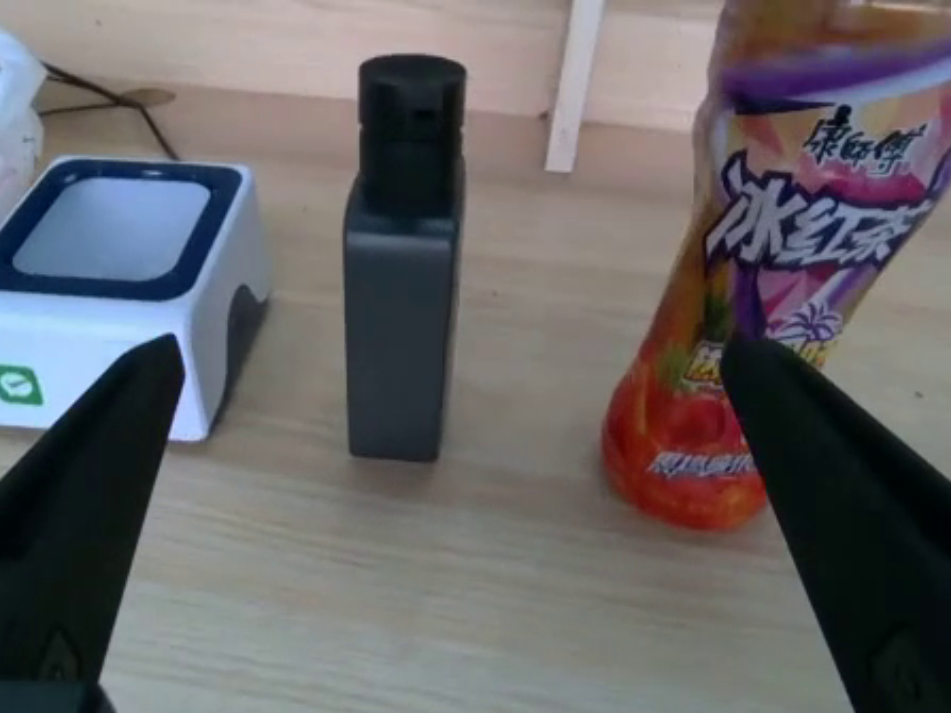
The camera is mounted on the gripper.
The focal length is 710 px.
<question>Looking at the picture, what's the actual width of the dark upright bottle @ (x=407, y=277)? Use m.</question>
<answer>0.034</answer>
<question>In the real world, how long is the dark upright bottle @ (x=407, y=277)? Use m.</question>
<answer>0.135</answer>
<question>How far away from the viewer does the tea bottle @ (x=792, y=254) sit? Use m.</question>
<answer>0.176</answer>
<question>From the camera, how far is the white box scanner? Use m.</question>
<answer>0.248</answer>
